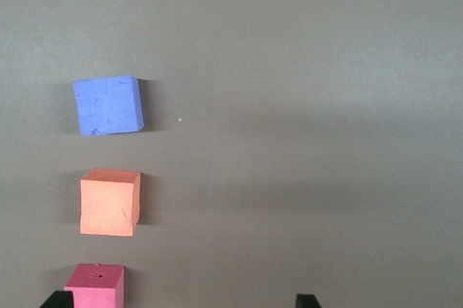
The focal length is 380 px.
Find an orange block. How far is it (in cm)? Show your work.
Location: (110, 192)
Endpoints: (108, 234), (111, 170)
Size in the image = √((111 − 108)² + (234 − 170)²) = 64 px
True size ≈ 7.5 cm
Depth = focal length × true size / size in the image = 380 × 7.5 / 64 = 44.5 cm
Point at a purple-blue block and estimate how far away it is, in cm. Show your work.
Location: (107, 100)
Endpoints: (106, 78), (111, 133)
Size in the image = √((111 − 106)² + (133 − 78)²) = 55 px
True size ≈ 5.7 cm
Depth = focal length × true size / size in the image = 380 × 5.7 / 55 = 39.4 cm
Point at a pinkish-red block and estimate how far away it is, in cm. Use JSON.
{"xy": [95, 284], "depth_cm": 44.6}
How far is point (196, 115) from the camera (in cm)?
45.9
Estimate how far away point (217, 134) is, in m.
0.466
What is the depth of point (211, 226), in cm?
49.1
